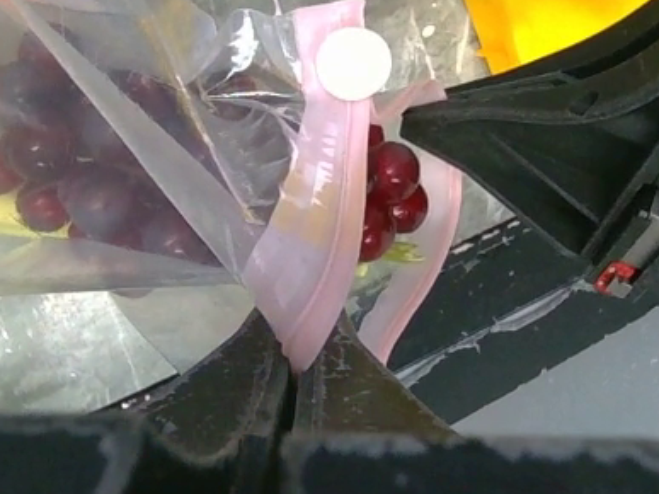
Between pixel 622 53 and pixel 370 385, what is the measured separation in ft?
0.525

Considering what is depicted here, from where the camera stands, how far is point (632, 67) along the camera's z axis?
195 mm

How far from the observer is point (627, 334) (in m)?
0.541

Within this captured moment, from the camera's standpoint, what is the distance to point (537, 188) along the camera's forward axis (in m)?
0.252

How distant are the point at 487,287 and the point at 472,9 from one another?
17.9 centimetres

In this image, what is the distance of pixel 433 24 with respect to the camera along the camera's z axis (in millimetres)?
426

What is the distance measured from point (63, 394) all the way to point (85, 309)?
4.9cm

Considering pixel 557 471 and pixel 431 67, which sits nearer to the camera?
pixel 557 471

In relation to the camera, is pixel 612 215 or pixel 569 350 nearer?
pixel 612 215

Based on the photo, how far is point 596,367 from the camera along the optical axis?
1.765 feet

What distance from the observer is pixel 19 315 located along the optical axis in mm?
384

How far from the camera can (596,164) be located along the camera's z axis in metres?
0.228

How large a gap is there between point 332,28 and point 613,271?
0.128 m

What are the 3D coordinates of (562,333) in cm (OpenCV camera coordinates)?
(16.3, 6.0, 51.5)

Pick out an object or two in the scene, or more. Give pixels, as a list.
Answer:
- pink zipper (317, 217)

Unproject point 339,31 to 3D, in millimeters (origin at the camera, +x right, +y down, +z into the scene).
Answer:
(2, -47, 158)

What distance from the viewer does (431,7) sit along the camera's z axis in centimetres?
42.3
